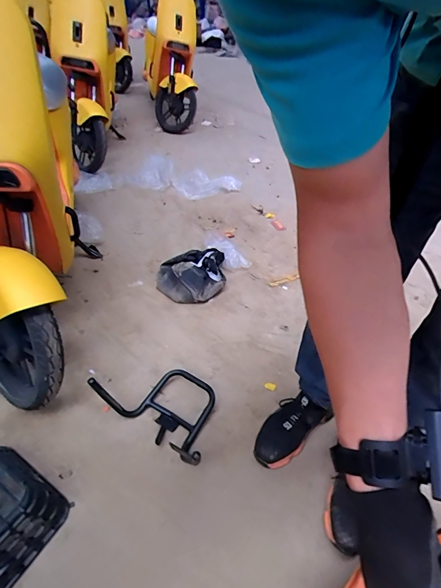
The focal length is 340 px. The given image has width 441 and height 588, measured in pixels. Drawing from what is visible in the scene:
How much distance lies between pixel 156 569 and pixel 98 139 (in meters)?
2.106

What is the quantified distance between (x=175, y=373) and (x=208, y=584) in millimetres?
470

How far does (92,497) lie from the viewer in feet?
2.548

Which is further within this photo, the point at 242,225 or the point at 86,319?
the point at 242,225

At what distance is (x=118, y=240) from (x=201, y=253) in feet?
1.417

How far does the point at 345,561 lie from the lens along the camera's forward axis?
2.237 ft

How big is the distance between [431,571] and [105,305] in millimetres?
1176

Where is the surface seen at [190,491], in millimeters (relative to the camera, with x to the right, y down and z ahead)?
(-69, 458, 782)

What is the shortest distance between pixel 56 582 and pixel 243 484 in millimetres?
413

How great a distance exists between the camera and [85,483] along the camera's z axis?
800 millimetres

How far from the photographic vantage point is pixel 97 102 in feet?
6.929

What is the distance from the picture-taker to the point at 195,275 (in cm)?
127.2

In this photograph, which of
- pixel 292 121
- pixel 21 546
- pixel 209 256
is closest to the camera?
pixel 292 121

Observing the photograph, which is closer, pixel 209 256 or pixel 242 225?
pixel 209 256

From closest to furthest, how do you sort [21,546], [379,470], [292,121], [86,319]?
[292,121] < [379,470] < [21,546] < [86,319]

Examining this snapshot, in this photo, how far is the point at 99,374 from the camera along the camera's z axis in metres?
1.014

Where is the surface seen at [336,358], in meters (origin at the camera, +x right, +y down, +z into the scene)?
(0.099, 0.056, 0.290)

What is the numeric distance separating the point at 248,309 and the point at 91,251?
75.0 cm

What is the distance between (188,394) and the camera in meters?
0.988

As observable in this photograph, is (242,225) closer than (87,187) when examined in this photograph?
Yes

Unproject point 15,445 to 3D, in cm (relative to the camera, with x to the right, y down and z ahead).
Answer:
(-51.3, 37.9, 84.8)

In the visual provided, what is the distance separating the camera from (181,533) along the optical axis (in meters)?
0.724

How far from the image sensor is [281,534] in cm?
71.2
